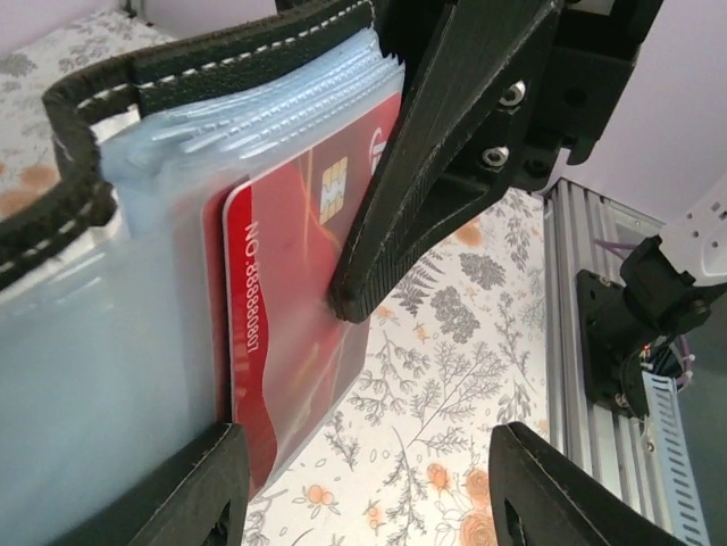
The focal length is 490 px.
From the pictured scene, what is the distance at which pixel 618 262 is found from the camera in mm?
700

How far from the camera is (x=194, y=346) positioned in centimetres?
6.9

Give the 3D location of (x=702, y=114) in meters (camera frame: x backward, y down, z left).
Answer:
(-0.683, -0.222, -0.474)

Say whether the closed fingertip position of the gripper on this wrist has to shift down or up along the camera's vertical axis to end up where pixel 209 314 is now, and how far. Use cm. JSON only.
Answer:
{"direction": "up", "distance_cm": 2.8}

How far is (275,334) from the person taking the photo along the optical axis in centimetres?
8.4

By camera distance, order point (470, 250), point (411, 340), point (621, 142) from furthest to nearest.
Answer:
1. point (621, 142)
2. point (470, 250)
3. point (411, 340)

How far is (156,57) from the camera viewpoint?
60 millimetres

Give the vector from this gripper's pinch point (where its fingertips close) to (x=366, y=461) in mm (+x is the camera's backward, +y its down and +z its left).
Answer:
(-307, 120, -1)

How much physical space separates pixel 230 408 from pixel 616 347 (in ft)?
1.849

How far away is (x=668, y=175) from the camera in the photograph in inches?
29.83

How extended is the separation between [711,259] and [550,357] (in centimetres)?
18.3

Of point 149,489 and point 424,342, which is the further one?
point 424,342

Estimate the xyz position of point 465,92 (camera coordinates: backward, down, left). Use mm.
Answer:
(-102, -38, -21)

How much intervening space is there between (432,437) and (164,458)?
0.390m

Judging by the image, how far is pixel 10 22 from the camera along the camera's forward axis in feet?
1.837

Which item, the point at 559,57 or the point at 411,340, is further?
the point at 411,340

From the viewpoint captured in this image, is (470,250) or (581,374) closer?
(581,374)

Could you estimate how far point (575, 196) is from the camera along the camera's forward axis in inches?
30.67

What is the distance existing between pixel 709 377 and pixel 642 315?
0.175 meters

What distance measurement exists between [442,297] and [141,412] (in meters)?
0.497

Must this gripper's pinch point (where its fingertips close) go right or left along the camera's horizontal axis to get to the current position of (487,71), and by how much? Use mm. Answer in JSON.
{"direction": "right", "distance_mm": 25}

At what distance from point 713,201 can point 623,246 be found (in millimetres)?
306

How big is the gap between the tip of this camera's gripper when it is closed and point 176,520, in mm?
40

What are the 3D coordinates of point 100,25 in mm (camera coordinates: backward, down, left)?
(-662, -337, 359)

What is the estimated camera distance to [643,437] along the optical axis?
0.504 meters

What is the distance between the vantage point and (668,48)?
63.5 centimetres

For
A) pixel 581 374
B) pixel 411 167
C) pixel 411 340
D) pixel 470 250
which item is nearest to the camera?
pixel 411 167
